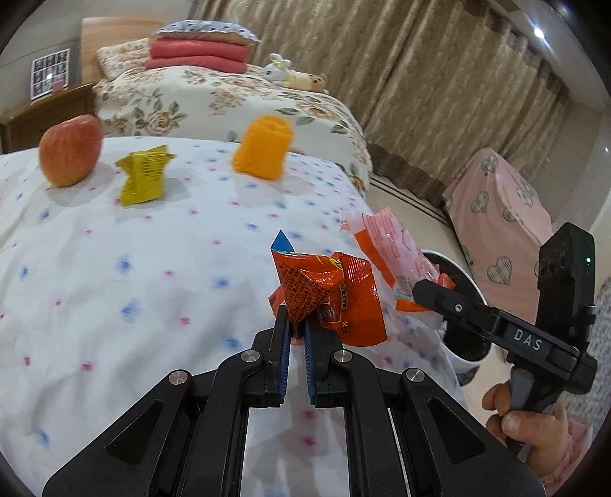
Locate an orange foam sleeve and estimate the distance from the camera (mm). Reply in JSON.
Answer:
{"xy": [265, 147], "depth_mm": 257}

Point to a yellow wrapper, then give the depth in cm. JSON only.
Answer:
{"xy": [145, 176], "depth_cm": 18.8}

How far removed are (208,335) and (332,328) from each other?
8.0 centimetres

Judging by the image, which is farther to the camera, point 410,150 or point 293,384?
point 410,150

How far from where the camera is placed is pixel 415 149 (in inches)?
66.39

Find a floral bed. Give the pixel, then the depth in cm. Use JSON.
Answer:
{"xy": [228, 103], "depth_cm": 74.5}

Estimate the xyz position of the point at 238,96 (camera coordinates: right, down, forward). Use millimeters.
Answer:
(-214, -590, 745)

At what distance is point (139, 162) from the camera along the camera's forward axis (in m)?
0.18

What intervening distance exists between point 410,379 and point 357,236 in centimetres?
13.3

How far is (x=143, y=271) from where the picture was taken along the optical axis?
0.15 meters

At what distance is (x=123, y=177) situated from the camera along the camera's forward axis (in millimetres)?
214

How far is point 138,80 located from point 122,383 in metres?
1.26

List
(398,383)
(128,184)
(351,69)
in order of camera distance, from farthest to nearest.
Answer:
(351,69) > (128,184) > (398,383)

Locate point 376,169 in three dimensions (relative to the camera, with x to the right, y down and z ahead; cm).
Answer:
(72.0, -71.7, 188.8)

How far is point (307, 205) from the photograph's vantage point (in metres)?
0.27

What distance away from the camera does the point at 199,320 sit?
14.2cm

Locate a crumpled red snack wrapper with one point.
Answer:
(328, 298)

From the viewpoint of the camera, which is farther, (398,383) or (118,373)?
(118,373)

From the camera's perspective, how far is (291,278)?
0.10 metres

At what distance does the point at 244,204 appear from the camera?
0.24m

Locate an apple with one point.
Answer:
(70, 151)

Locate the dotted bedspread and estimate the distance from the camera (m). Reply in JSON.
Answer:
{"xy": [114, 267], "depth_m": 0.143}

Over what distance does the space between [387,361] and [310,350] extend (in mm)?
117
